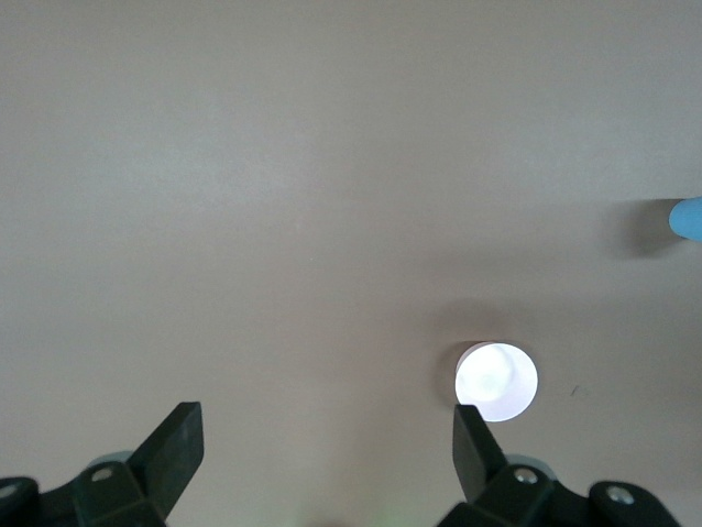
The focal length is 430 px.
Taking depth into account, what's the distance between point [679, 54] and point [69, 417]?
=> approx. 1048 millimeters
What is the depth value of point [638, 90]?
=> approx. 595 millimeters
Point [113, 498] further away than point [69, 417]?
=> no
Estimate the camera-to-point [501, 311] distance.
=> approx. 639 millimeters
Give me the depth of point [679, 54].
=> approx. 588 millimeters
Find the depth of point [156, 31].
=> approx. 589 millimeters
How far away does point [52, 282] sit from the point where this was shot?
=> approx. 638 millimeters
